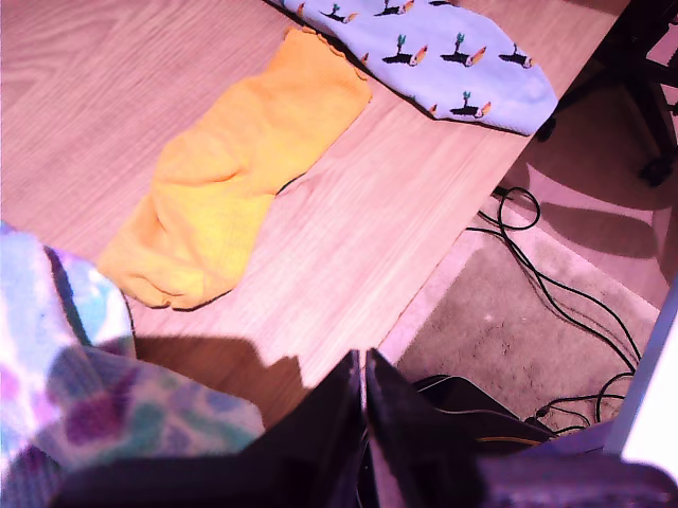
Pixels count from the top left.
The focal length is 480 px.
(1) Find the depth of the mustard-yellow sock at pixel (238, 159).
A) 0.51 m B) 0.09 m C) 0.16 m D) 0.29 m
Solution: D
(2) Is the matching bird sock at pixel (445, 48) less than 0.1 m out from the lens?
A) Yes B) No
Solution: B
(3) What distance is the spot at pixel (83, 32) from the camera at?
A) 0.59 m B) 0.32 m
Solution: B
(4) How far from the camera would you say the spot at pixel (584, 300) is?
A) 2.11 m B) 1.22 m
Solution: B
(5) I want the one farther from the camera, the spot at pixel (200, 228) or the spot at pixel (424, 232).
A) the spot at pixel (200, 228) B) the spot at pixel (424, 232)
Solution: B
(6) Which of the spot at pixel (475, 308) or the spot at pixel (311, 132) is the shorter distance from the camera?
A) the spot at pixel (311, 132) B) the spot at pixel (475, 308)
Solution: A
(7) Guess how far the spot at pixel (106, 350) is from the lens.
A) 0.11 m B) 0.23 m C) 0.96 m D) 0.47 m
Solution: B
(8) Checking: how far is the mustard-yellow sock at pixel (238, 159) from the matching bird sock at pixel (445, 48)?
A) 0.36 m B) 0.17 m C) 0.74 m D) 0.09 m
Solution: B
